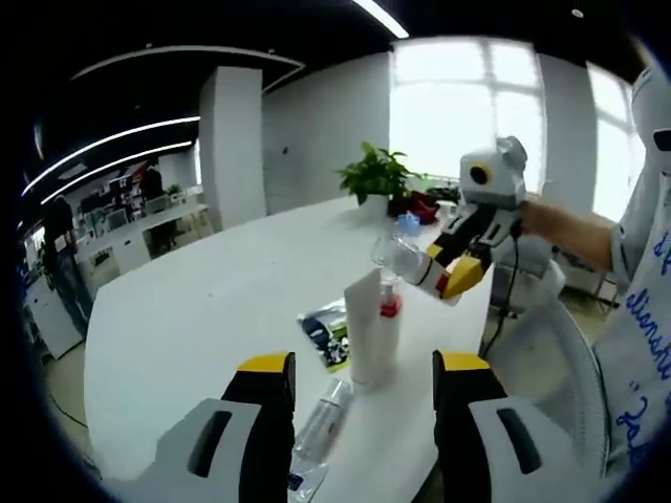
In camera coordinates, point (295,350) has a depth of 0.35 metres.
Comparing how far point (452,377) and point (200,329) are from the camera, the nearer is point (452,377).
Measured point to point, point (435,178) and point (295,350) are 2.19 metres apart.
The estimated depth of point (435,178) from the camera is 2.09 metres.
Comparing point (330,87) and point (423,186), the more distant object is point (330,87).
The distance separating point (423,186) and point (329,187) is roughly 1.58 metres.
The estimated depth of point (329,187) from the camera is 2.81 metres.
